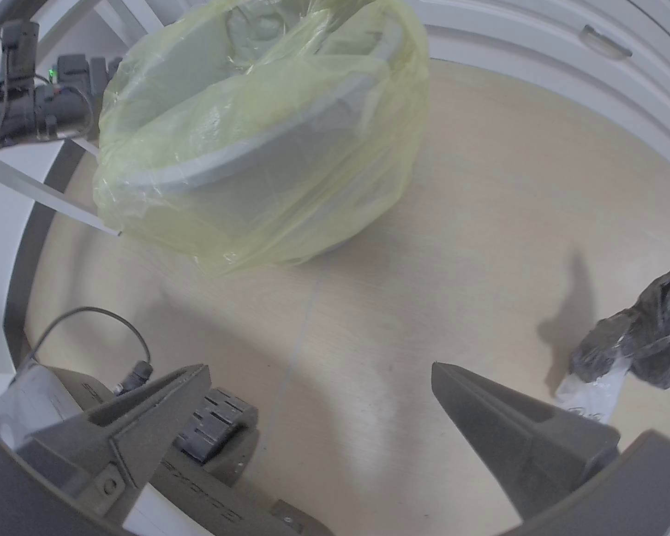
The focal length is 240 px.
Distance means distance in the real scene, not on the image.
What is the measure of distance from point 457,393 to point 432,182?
31.3 cm

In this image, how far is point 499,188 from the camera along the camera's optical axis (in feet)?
1.001

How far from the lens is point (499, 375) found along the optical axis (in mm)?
261

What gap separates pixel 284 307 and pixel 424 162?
0.294 m

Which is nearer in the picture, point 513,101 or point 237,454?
point 237,454

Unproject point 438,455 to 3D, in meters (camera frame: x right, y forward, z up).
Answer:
(0.135, 0.251, -0.239)

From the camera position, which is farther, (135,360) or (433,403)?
(135,360)

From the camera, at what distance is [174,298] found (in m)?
0.344

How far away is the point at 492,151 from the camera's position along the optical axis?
0.317 metres

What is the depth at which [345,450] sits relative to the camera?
0.882ft

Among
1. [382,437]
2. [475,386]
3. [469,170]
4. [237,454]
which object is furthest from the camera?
[469,170]

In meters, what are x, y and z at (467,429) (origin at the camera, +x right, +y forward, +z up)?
(0.047, 0.070, -0.057)

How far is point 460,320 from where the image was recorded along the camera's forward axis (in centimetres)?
28.4

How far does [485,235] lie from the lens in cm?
29.7

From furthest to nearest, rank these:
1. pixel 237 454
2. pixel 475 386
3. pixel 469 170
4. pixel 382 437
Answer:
pixel 469 170
pixel 382 437
pixel 237 454
pixel 475 386

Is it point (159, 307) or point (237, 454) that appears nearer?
point (237, 454)

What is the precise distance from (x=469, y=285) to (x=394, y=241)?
0.115m

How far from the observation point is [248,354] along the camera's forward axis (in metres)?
0.311

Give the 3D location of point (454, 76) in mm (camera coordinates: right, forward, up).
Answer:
(243, 357, 365)

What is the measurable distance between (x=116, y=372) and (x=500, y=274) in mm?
670

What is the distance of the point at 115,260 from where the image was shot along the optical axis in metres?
0.383

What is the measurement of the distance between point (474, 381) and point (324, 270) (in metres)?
0.257

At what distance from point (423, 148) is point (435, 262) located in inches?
7.17
